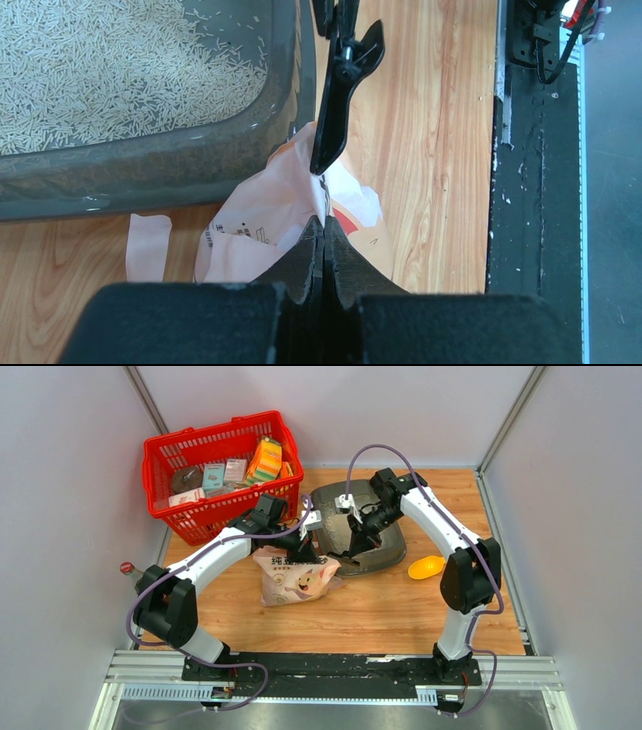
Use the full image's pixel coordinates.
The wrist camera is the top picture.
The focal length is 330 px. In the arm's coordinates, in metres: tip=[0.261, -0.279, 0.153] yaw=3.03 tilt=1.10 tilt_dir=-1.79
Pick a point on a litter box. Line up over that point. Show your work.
Litter box: at (151, 166)
Spot straight below the gripper: (289, 236)
Offset right in the picture ~ -0.089 m
Offset up in the picture ~ 0.032 m
Picture right, in the arm's axes = (cos(yaw), sin(yaw)) = (cos(3.03), sin(3.03)) = (-0.994, 0.111)
Picture up, in the arm's axes = (-sin(yaw), cos(yaw)) = (-0.111, -0.994)
Move = offset right * picture right + offset up * picture up = -0.089 * (-0.994, 0.111) + 0.032 * (-0.111, -0.994) = (0.085, -0.042) m
Goal = tip + move = (0.261, -0.279) + (0.085, -0.042) = (0.346, -0.321) m
Length of the move = sqrt(0.085**2 + (-0.042)**2) = 0.095 m
Lined up already (within 0.02 m)? 0.095 >= 0.02, so no
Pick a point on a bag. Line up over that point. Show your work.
Bag: at (265, 205)
Spot straight below the gripper: (289, 236)
Offset right in the picture ~ -0.026 m
Offset up in the picture ~ 0.013 m
Picture right, in the arm's axes = (cos(yaw), sin(yaw)) = (cos(3.03), sin(3.03)) = (-0.994, 0.111)
Picture up, in the arm's axes = (-sin(yaw), cos(yaw)) = (-0.111, -0.994)
Move = offset right * picture right + offset up * picture up = -0.026 * (-0.994, 0.111) + 0.013 * (-0.111, -0.994) = (0.024, -0.016) m
Goal = tip + move = (0.261, -0.279) + (0.024, -0.016) = (0.285, -0.295) m
Length of the move = sqrt(0.024**2 + (-0.016)**2) = 0.029 m
Lined up already (within 0.02 m)? 0.029 >= 0.02, so no
